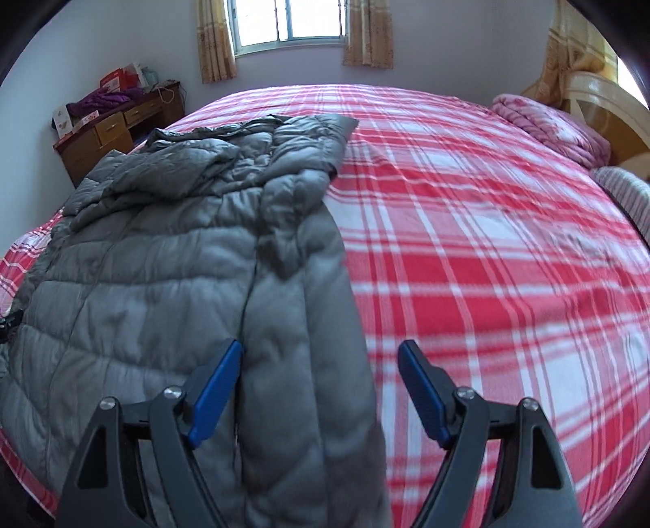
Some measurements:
The spot at (250, 453) — depth?
A: 1.4 inches B: 3.5 inches C: 2.2 inches
Answer:
B
What's the range from the camera to the spot at (451, 251)?
A: 3.3 inches B: 6.9 inches C: 1.5 inches
Answer:
B
What's the range from the camera to the spot at (417, 205)?
A: 8.5 inches B: 13.0 inches
Answer:
A
which is deeper the spot at (373, 198) or the spot at (259, 444)
A: the spot at (259, 444) B: the spot at (373, 198)
Answer:
B
Estimate depth: the spot at (471, 189).
A: 9.4 inches B: 2.4 inches C: 4.7 inches
Answer:
A
Tell me the distance from the viewpoint to the spot at (358, 166).
A: 5.9 inches B: 10.8 inches
Answer:
B
What's the length of the vector from the spot at (250, 453) to the spot at (259, 444)?
Answer:
0.3 inches
Give an estimate of the distance between the spot at (451, 251) and the spot at (471, 189).
A: 26.8 inches B: 8.9 inches C: 15.4 inches D: 5.1 inches
Answer:
D
